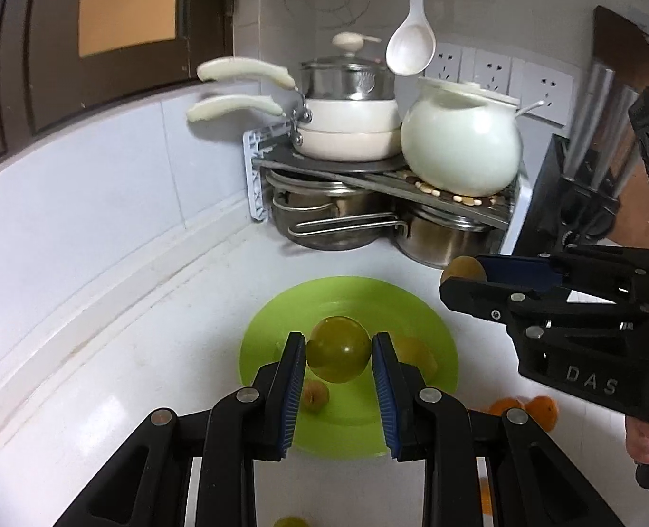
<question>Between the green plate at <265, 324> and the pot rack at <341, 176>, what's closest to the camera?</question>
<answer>The green plate.</answer>
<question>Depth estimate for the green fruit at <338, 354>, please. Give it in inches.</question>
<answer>Approx. 4.5 in.</answer>
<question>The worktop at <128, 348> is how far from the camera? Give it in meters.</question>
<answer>Approx. 0.289 m.</answer>
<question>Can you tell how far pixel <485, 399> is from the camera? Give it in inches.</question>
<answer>Approx. 9.5 in.</answer>
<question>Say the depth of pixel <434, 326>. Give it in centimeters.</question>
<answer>Approx. 30.1 cm.</answer>
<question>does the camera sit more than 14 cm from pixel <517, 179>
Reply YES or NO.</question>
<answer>YES.</answer>
